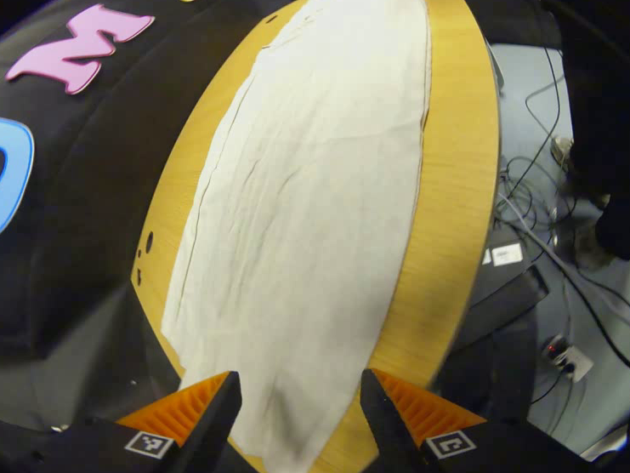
Question: what is distance of the surface at column 142, row 339 to the camera
1: 0.313m
2: 0.585m
Answer: 2

Question: What distance separates the surface at column 383, row 414 from the camera?
1: 0.090m
2: 0.157m
3: 0.274m
4: 0.052m
Answer: 1

Question: The surface at column 107, row 203 from the surface at column 164, row 164, distance?
1: 0.211m
2: 0.104m
Answer: 1

Question: What's the length of the vector from the surface at column 383, row 414 to the surface at column 142, row 339?
1: 0.739m
2: 0.189m
3: 0.298m
4: 0.469m
Answer: 1

Question: The surface at column 338, row 144 is how far from the camera?
1: 0.300m
2: 0.213m
3: 0.150m
4: 0.106m
Answer: 2

